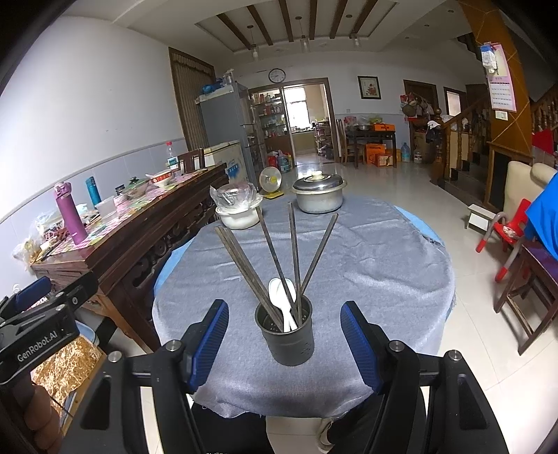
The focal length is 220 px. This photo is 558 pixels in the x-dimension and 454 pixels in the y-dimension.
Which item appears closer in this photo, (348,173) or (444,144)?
(444,144)

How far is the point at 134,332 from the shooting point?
1.568 feet

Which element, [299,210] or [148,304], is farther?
[299,210]

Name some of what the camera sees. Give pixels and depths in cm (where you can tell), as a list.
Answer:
- bag-covered bowl (239,210): 72.5 cm
- dark holder (287,336): 26.1 cm
- lidded pot (319,196): 73.7 cm
- bench (533,280)
- white spoon (281,300): 30.8 cm

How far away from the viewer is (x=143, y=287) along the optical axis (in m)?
0.54

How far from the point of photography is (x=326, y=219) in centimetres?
73.5

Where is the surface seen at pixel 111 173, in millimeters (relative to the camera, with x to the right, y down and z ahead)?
(-1397, -596, 1254)

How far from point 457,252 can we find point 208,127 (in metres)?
3.48

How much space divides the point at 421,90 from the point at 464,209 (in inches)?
145.19

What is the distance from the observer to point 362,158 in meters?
4.18

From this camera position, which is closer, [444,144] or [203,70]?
[444,144]

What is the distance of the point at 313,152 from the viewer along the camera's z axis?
4927 mm

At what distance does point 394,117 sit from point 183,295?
5.29 m

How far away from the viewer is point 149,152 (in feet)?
5.63

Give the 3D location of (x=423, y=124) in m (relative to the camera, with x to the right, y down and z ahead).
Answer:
(3.303, -2.869, 3.629)

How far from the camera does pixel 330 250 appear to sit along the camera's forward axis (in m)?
0.57

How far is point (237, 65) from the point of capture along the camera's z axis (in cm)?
346.2

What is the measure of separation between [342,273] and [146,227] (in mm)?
587
